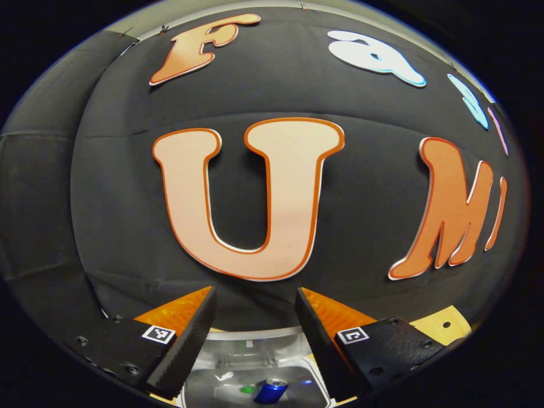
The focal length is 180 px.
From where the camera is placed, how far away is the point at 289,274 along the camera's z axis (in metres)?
0.302

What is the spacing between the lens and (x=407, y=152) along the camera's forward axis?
0.786ft

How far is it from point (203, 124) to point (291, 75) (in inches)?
7.81

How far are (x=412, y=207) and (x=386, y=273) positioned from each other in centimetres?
15.7

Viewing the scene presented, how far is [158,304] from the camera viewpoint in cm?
37.5

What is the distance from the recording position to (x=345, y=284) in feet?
1.009

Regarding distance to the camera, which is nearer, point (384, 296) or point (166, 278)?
point (384, 296)

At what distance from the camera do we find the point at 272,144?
25.4 cm

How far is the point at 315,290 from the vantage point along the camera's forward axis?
317 millimetres

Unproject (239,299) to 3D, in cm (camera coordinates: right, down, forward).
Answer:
(-7.0, 24.6, 35.4)

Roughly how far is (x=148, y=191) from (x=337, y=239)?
1.300 feet

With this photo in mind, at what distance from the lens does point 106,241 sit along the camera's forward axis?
310mm

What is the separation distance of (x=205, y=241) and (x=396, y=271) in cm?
39.8

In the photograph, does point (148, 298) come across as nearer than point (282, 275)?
No

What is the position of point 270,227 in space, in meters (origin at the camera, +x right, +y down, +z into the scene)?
(-0.003, 0.043, 0.290)

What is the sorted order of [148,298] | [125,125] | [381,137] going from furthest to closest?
[148,298] > [125,125] > [381,137]

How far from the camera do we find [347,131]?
252mm
